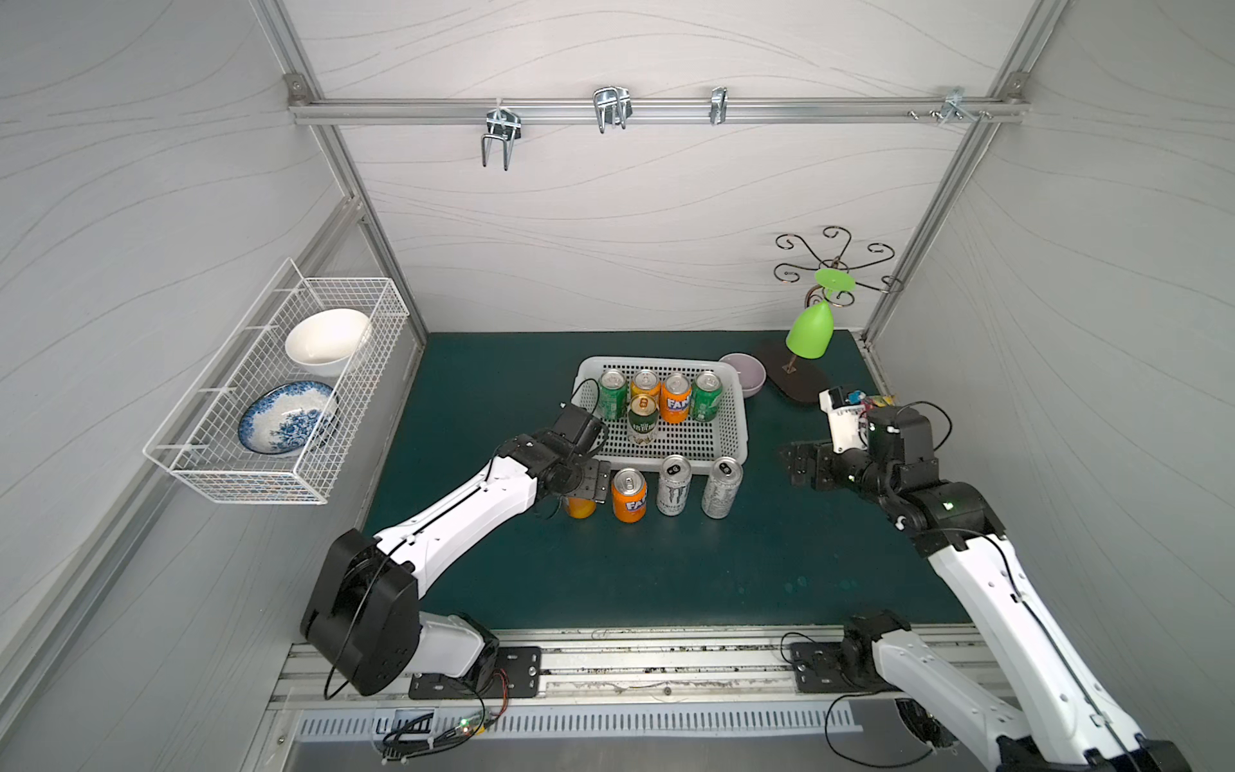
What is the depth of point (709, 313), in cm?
124.7
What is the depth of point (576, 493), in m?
0.754
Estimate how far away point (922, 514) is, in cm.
50.2
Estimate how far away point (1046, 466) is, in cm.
76.0
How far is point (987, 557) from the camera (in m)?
0.468
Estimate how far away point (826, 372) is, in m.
1.161
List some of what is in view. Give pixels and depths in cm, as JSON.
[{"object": "green lamp with dark base", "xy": [796, 371], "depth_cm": 115.4}, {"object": "purple bowl", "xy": [752, 371], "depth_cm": 112.1}]
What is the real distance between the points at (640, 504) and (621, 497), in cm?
4.1
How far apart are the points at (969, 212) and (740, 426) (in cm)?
62.5
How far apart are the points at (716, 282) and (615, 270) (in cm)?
26.4
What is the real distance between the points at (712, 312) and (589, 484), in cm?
65.8
